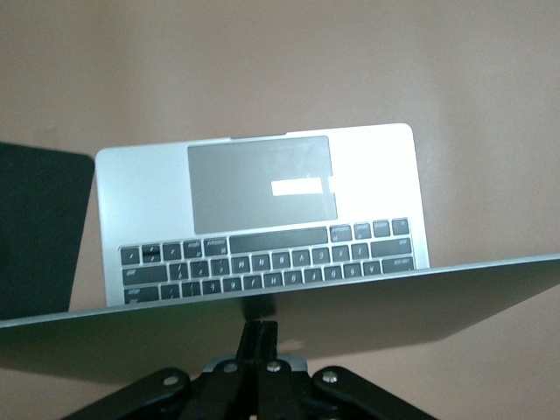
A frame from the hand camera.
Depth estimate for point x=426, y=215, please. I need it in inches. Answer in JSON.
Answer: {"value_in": 13.3}
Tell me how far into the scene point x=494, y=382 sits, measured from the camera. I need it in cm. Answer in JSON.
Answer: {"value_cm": 32.9}
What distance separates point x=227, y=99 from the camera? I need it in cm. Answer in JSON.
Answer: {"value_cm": 33.4}
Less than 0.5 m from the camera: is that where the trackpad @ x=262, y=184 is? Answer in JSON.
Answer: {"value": true}
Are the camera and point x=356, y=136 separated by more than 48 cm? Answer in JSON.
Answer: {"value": false}
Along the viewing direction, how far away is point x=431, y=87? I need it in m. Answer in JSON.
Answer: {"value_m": 0.349}
